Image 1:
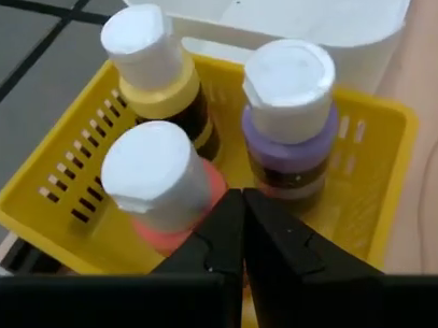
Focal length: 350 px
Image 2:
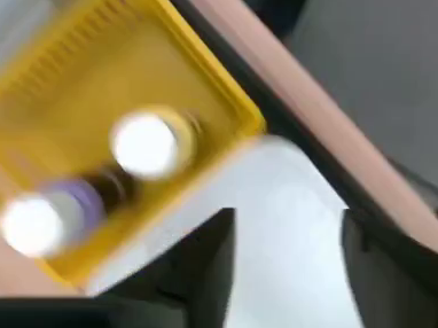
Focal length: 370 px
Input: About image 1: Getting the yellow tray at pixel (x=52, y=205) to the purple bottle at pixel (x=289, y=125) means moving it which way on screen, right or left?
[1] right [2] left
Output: 1
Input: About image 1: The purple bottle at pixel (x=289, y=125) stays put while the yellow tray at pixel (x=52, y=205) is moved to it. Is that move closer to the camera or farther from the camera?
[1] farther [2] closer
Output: 2
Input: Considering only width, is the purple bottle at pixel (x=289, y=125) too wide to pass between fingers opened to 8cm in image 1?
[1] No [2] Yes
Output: 1
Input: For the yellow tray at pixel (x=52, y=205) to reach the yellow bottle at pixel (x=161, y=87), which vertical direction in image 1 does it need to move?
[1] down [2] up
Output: 2
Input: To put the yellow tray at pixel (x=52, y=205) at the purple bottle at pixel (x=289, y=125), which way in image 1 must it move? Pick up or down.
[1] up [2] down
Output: 1
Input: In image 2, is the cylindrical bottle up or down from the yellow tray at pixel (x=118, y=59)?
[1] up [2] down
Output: 2
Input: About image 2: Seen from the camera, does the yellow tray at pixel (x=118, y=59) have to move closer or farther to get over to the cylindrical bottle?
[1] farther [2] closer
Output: 2
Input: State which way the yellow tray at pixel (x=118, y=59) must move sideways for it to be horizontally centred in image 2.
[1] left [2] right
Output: 2
